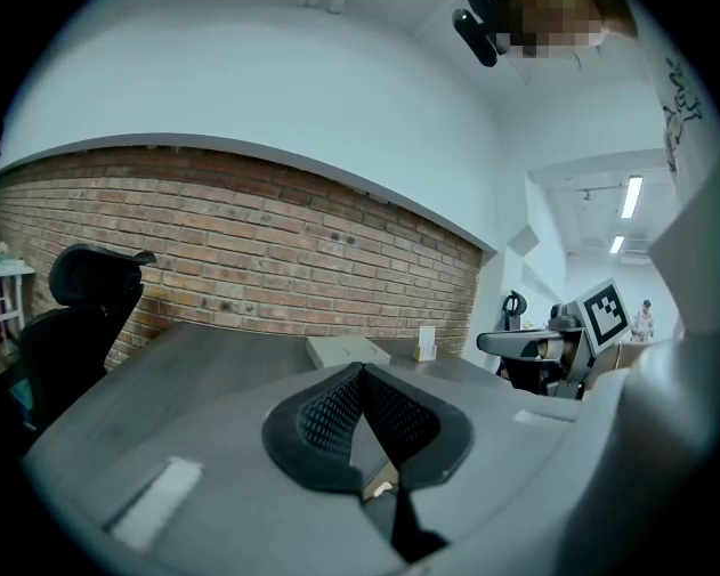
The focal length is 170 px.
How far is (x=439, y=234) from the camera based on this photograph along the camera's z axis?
93.6 centimetres

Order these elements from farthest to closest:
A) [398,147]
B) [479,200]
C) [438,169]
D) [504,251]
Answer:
1. [504,251]
2. [479,200]
3. [438,169]
4. [398,147]

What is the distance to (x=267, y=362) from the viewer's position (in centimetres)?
45.0

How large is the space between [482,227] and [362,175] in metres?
0.834

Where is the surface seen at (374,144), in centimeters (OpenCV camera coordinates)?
(5.9, -57.9, 57.0)

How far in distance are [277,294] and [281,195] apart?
38.9cm

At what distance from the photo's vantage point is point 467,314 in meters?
1.153

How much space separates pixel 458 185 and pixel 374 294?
75.8cm

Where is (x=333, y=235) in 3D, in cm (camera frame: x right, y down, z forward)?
(-10.9, -21.9, 69.5)

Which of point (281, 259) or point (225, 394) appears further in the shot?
point (281, 259)

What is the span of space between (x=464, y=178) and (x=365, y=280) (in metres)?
0.837

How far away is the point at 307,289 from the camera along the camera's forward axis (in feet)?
2.236

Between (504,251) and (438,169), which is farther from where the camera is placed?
(504,251)

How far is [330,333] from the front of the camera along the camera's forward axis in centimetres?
74.3

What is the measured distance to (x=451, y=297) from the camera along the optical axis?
3.430 feet

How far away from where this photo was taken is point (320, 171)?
568mm

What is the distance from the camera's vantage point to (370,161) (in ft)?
1.884

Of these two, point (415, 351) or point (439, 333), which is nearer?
point (415, 351)

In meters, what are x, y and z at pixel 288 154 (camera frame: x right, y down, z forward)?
(-0.247, -0.455, 0.474)

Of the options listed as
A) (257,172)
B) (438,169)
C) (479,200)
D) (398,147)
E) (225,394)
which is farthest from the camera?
(479,200)

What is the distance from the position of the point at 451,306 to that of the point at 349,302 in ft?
2.333

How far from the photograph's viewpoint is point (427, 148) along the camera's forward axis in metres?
0.675

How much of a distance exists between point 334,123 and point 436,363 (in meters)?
1.028
